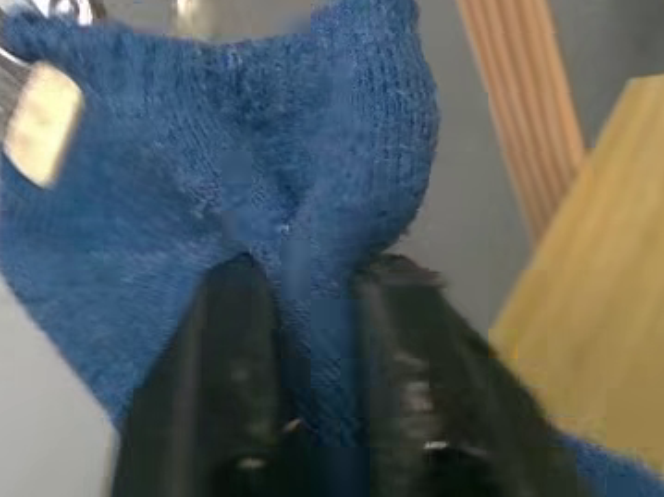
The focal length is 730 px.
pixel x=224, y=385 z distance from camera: 7cm
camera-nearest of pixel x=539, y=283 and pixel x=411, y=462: Pixel x=411, y=462
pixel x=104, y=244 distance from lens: 10cm
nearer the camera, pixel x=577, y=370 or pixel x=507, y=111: Pixel x=577, y=370
